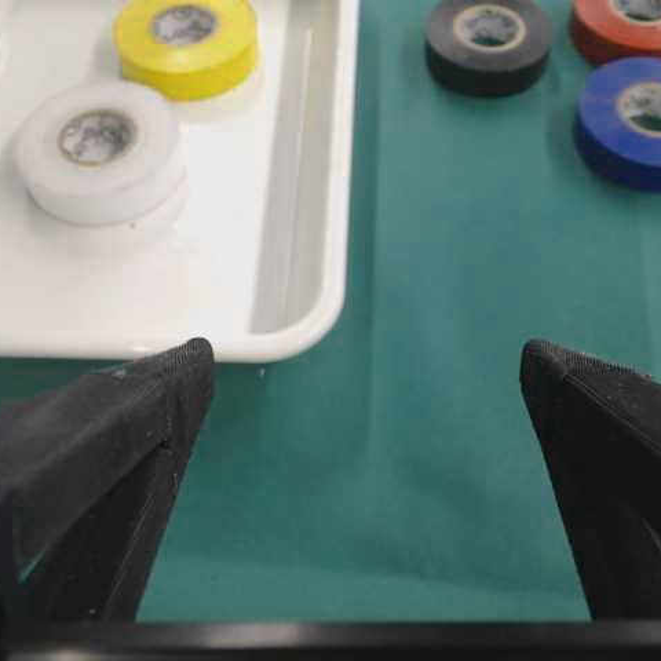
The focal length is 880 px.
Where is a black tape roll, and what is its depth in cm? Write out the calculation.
Location: (489, 47)
Edge pixels: (427, 48), (550, 48)
Span in pixels = 550 - 427 = 123 px
Physical span ≈ 6.3 cm
Distance from the camera = focal length · physical span / span in pixels = 880 · 6.3 / 123 = 45.1 cm
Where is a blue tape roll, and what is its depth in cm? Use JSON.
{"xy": [654, 123], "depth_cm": 44.4}
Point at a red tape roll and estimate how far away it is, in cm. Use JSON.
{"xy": [610, 30], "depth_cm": 45.8}
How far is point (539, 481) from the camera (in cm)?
34.3
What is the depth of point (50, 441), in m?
0.10
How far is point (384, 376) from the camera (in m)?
0.37
